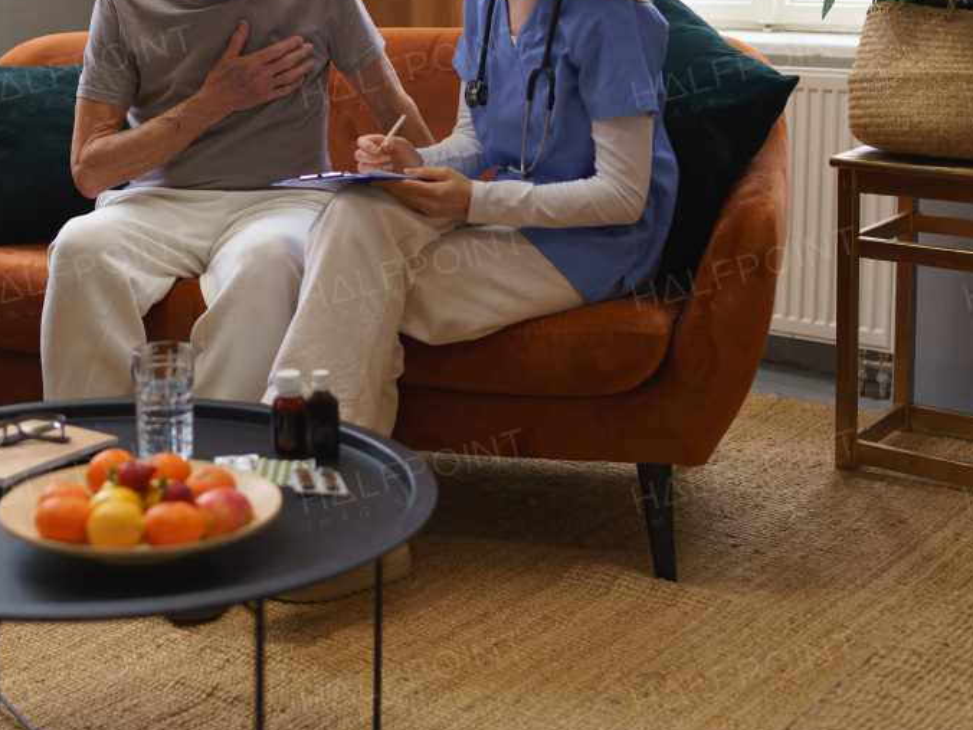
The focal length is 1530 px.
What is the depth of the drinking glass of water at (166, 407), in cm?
172.7
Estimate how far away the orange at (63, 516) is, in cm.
141.3
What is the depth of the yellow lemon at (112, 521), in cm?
139.3
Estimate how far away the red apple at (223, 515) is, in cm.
143.0
